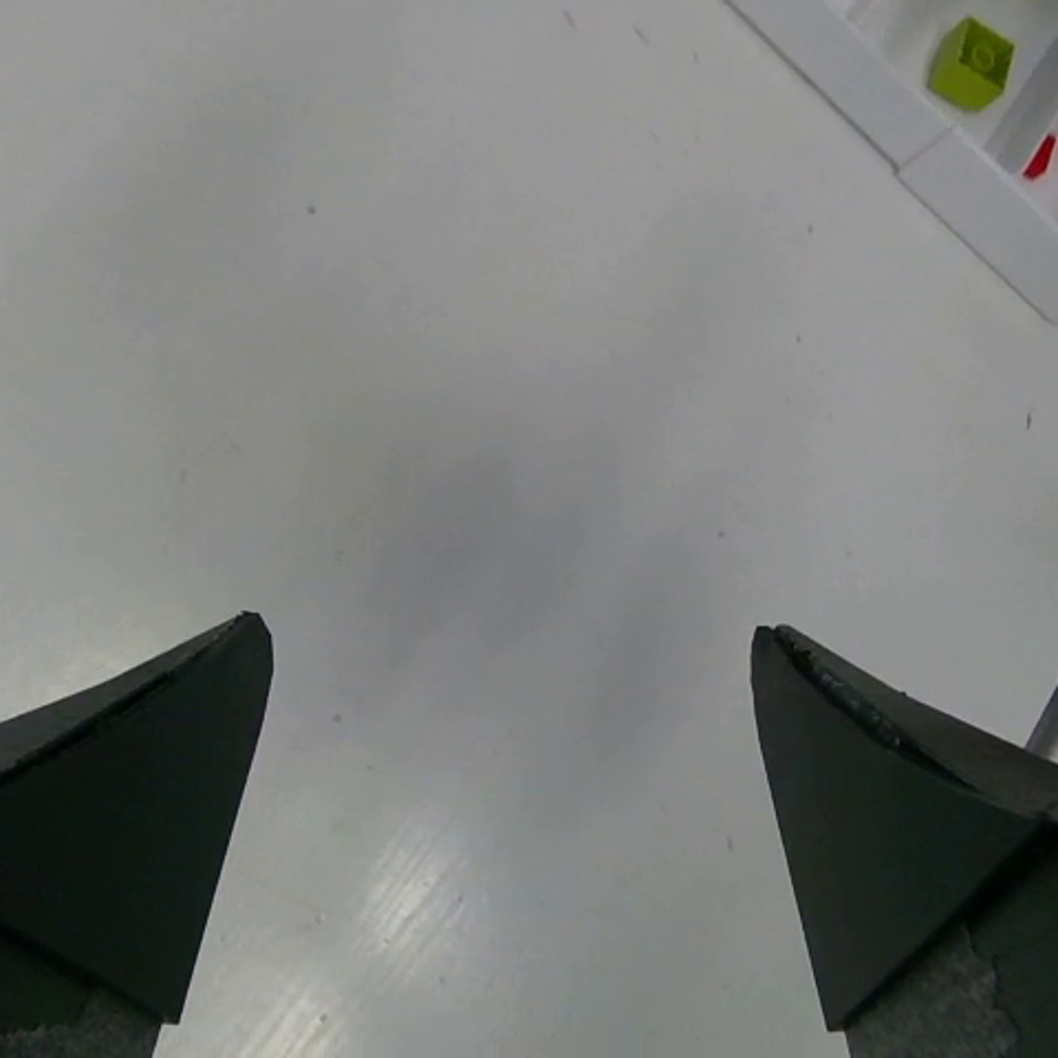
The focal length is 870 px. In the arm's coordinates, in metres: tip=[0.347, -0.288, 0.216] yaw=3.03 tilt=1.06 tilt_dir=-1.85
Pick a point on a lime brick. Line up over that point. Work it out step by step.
Lime brick: at (973, 62)
Spot straight below the gripper: (390, 654)
Error right in the image ≈ 0.278 m
Error up in the image ≈ 0.301 m
Image right, in the arm's axes = (cos(yaw), sin(yaw)) = (cos(3.03), sin(3.03)) = (-0.994, 0.111)
Image up, in the arm's axes = (-sin(yaw), cos(yaw)) = (-0.111, -0.994)
Move = error right * image right + error up * image up = 0.278 * (-0.994, 0.111) + 0.301 * (-0.111, -0.994) = (-0.310, -0.268) m
Target = tip + move = (0.347, -0.288) + (-0.310, -0.268) = (0.037, -0.556) m
Length of the move = sqrt((-0.310)^2 + (-0.268)^2) = 0.410 m
Lined up to begin with (within 0.02 m)? 0.410 >= 0.02, so no
